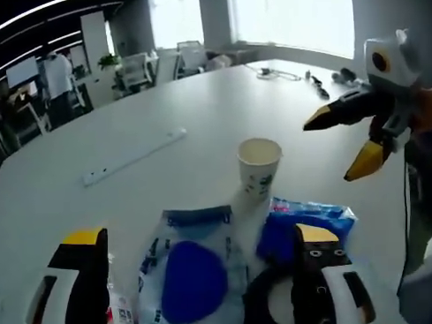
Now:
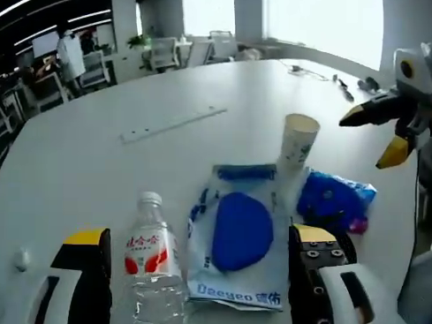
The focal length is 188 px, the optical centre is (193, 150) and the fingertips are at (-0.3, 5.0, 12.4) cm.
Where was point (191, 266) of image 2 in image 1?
[141, 320]
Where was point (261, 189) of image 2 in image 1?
[215, 235]
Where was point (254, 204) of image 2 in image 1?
[206, 253]
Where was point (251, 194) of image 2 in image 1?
[203, 242]
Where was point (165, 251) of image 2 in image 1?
[111, 310]
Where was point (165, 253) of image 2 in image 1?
[111, 312]
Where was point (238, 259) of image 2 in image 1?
[189, 311]
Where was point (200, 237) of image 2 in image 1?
[151, 290]
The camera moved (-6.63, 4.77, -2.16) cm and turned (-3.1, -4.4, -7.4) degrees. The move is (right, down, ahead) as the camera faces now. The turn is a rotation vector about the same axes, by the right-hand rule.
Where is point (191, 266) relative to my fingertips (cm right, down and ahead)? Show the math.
Same point in image 1: (141, 320)
Lens distortion: too large to triangulate
Estimated depth: about 17.3 cm
Right of the camera: about -0.3 cm
Down from the camera: about 12.4 cm
Offset = (right, down, depth) - fingertips = (-0.3, 12.4, 17.3) - (-0.3, 5.0, 12.4) = (0.0, 7.4, 4.9) cm
Between the fingers? no
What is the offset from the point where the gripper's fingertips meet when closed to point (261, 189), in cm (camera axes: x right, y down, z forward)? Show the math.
Same point in image 1: (215, 235)
Lens distortion: too large to triangulate
Estimated depth: about 26.0 cm
Right of the camera: about 10.1 cm
Down from the camera: about 5.8 cm
Offset = (right, down, depth) - fingertips = (10.1, 5.8, 26.0) - (-0.3, 5.0, 12.4) = (10.4, 0.8, 13.6) cm
Between the fingers? no
